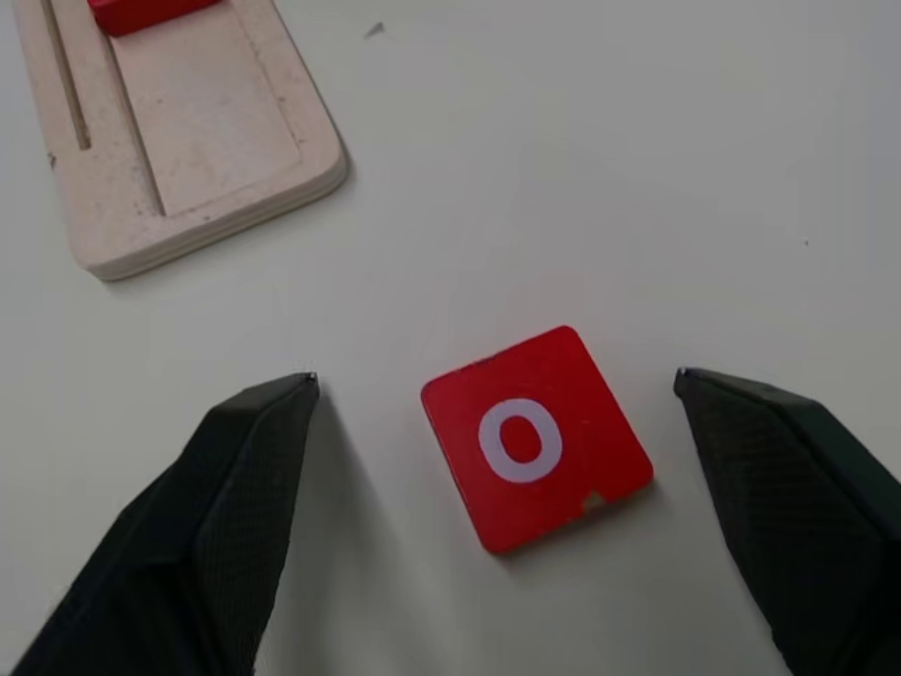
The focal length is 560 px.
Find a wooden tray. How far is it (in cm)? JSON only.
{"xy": [189, 133], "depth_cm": 12.7}
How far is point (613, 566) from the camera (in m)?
0.093
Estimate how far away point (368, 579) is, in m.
0.094
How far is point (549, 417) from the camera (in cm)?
9.4
